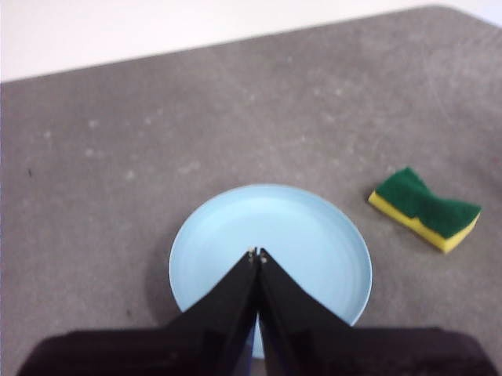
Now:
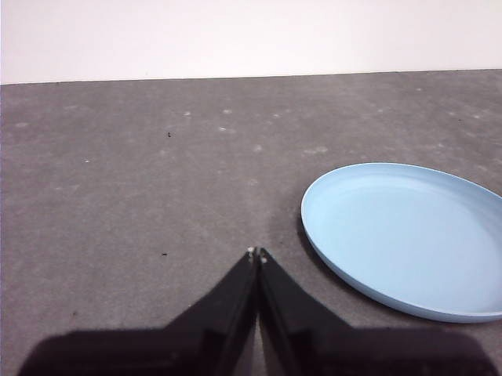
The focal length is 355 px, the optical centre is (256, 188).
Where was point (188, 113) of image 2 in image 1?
[49, 133]
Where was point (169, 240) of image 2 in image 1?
[47, 324]
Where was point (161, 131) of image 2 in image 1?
[20, 169]
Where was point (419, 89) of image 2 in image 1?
[289, 60]
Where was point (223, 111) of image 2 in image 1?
[89, 124]
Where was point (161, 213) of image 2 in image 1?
[35, 290]
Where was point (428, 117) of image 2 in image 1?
[295, 101]
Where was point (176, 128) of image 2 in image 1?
[36, 160]
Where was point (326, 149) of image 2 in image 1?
[199, 163]
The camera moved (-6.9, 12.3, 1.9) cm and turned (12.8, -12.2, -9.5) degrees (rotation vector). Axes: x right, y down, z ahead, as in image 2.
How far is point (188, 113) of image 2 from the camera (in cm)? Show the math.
Same point in image 1: (49, 133)
Lens distortion: small
Corrected for the turn = (49, 133) rotated by (-12.8, 12.2, 9.5) degrees = (147, 190)
Shift in y = 190 - 113 = 77 px
Pixels from centre = 190 - 188 = 2 px
Depth = (focal length × move down - pixels from centre × move ahead) / shift = (355 × 12.3 - 2 × 1.9) / 77 = (4366.5 - 3.8) / 77 = 4362.7 / 77 = 56.7 cm
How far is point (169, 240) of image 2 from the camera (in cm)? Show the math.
Same point in image 1: (47, 324)
Lens distortion: small
Corrected for the turn = (47, 324) rotated by (-12.8, 12.2, 9.5) degrees = (98, 372)
Shift in y = 372 - 240 = 132 px
Pixels from centre = 372 - 188 = 184 px
Depth = (focal length × move down - pixels from centre × move ahead) / shift = (355 × 12.3 - 184 × 1.9) / 132 = (4366.5 - 349.6) / 132 = 4016.9 / 132 = 30.4 cm
